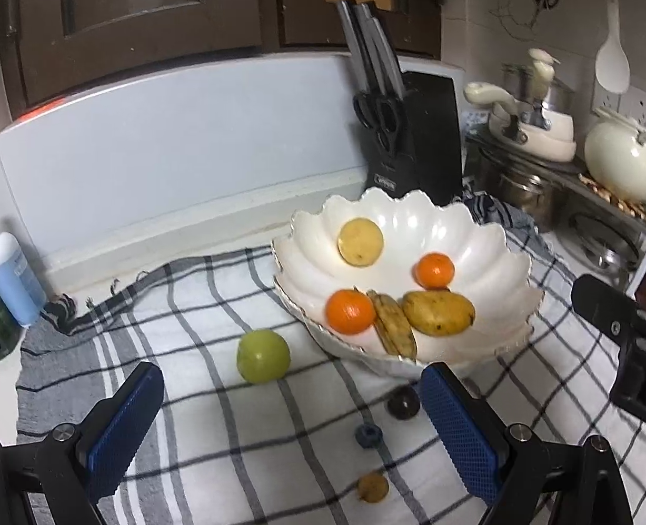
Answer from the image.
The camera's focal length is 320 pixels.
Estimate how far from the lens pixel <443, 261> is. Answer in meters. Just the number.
0.354
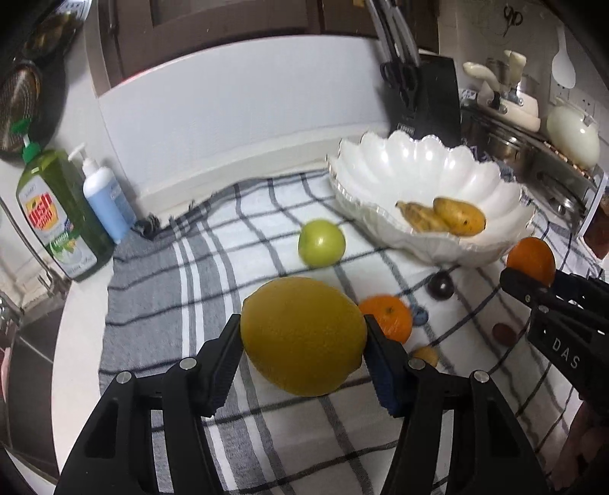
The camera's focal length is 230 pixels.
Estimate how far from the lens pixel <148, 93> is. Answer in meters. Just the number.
0.235
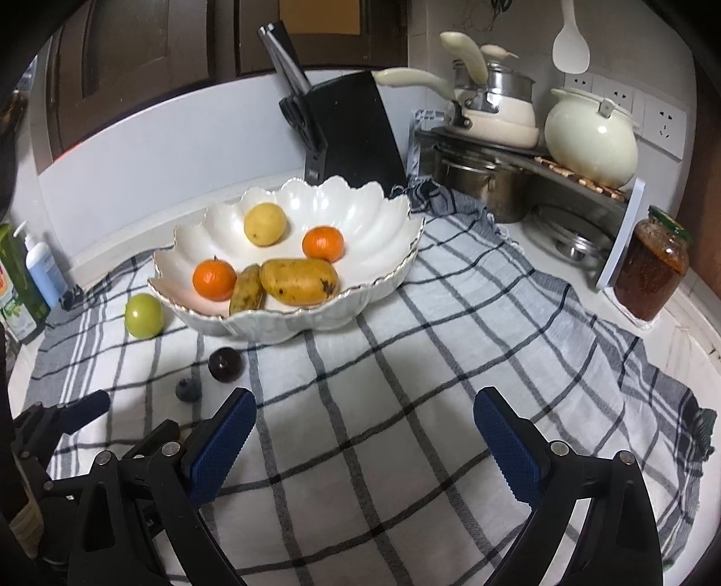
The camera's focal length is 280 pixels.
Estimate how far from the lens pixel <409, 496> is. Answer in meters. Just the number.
0.142
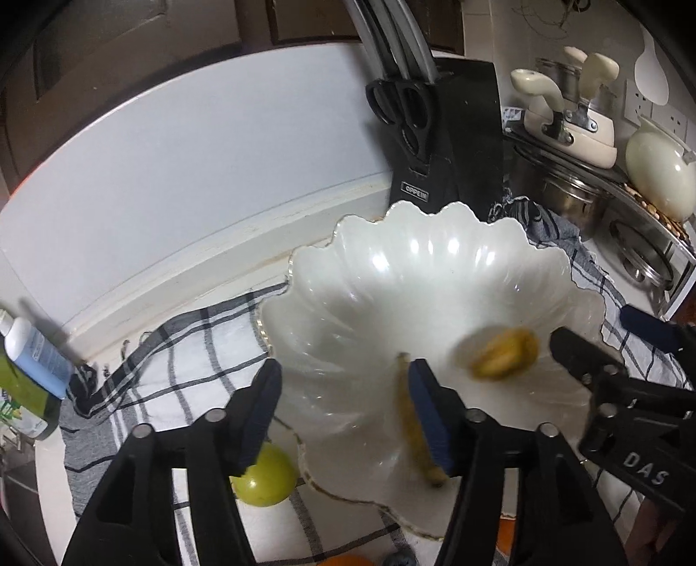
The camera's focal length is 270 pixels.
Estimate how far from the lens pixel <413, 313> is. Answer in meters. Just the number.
0.249
